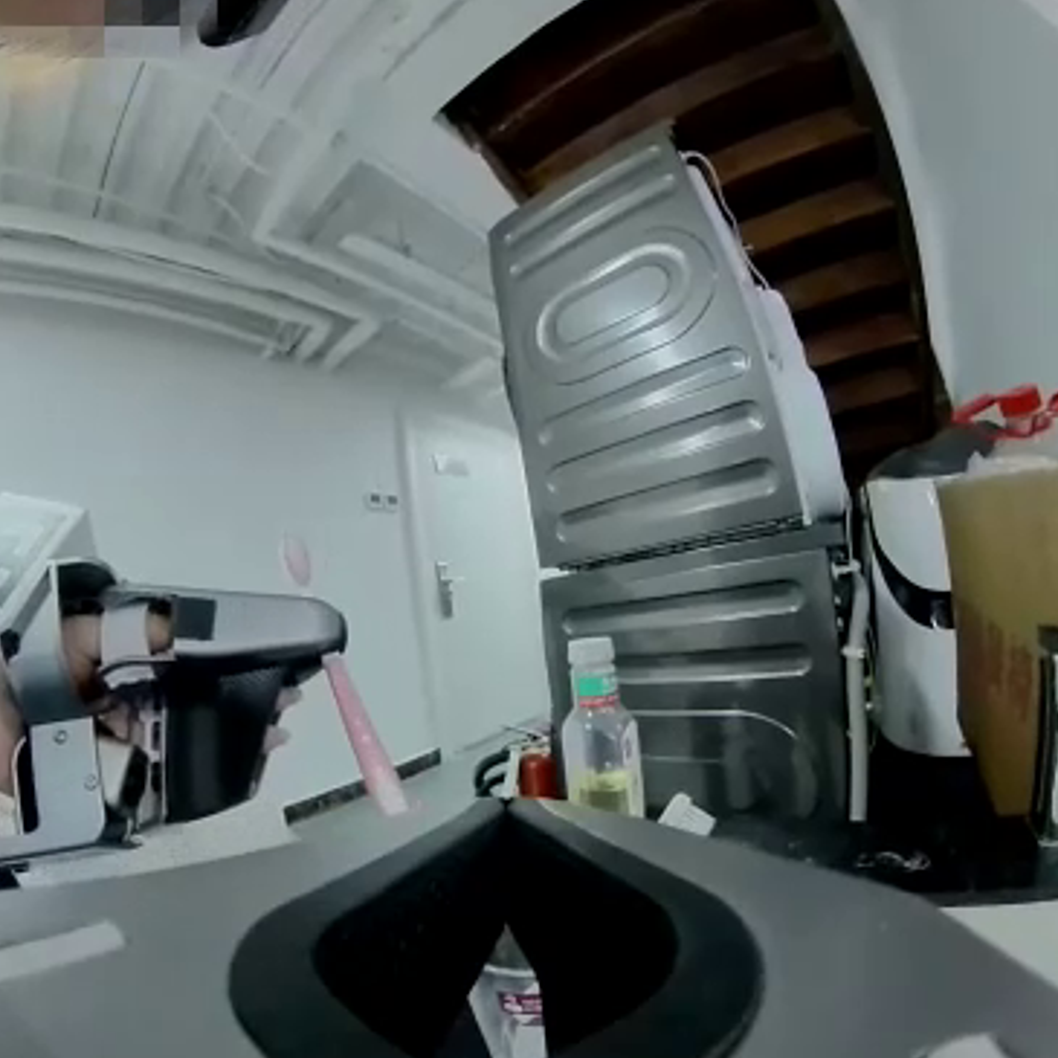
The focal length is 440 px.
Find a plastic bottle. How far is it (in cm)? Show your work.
Pixel: (598, 734)
Edge pixels: (563, 732), (635, 725)
Size in the image = sqrt((635 - 563)^2 + (732 - 725)^2) = 72 px
Real size: about 6.5 cm
Depth = focal length * real size / size in the image = 440 * 6.5 / 72 = 39.7 cm
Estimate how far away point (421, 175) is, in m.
1.24
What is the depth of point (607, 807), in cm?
35.8
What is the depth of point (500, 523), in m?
3.03
